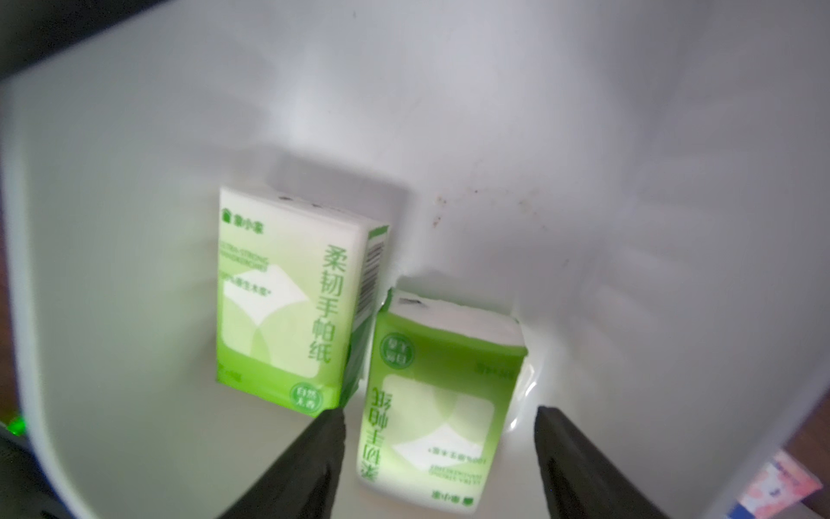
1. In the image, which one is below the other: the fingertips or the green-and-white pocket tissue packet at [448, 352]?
The fingertips.
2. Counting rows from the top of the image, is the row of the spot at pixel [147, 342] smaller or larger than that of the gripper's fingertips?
Smaller.
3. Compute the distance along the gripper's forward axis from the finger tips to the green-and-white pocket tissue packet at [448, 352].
Approx. 0.6 inches.
